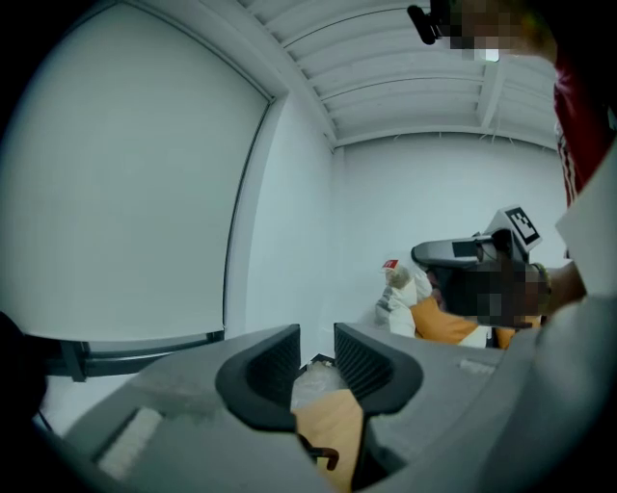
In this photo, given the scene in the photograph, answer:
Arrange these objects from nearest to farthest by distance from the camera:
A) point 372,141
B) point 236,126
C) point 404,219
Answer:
point 236,126 < point 404,219 < point 372,141

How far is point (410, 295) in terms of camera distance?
87.2 cm

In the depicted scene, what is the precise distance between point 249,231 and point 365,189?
4.653ft

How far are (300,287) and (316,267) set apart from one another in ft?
1.007

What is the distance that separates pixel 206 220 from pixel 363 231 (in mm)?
1420

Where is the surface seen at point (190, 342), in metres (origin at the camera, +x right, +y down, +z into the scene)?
(-0.855, 0.669, 0.742)

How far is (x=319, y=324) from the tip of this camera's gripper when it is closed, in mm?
1527

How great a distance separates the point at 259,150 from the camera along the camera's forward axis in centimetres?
88.9

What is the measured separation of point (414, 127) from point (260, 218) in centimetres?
200.0

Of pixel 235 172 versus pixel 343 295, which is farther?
pixel 343 295

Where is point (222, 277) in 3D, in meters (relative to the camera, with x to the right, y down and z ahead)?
(-0.526, 0.176, 0.772)

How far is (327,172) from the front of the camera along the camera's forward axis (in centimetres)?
163.2

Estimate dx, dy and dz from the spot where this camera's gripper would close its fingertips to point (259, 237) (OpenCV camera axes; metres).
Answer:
(-0.299, -0.114, 0.682)

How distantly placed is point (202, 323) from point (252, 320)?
28.9 cm

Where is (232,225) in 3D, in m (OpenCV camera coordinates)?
(-0.489, -0.140, 0.836)

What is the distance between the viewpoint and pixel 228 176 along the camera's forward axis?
79.5 cm

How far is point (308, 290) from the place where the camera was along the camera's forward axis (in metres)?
1.257

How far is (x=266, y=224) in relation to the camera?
2.751 feet

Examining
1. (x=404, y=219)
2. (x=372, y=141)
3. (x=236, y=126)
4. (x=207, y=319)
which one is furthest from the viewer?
(x=372, y=141)

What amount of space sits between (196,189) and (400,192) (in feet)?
5.897

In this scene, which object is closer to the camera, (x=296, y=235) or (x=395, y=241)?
(x=296, y=235)

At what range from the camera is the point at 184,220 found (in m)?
0.591

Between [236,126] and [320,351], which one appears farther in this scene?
[320,351]

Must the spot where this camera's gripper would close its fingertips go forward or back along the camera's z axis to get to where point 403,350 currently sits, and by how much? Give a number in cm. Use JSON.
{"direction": "back", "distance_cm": 5.4}

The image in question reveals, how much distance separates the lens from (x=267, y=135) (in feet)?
2.940

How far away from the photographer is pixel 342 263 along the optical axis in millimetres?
1575

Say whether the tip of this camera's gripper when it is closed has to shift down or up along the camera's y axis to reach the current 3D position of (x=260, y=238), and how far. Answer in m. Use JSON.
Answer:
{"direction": "up", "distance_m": 0.109}
